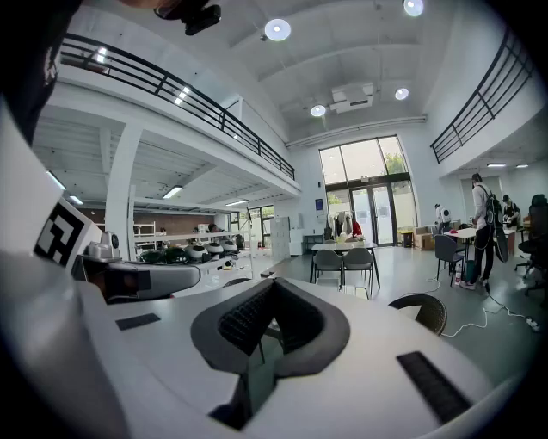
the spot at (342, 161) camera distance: 15.6 feet
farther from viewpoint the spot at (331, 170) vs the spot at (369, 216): the spot at (331, 170)
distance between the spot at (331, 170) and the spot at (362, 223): 8.1 feet
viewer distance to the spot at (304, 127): 16.6 feet
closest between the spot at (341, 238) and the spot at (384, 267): the spot at (384, 267)
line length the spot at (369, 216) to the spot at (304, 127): 15.3 feet
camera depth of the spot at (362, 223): 14.5 feet
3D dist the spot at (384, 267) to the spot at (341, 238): 6.4 feet
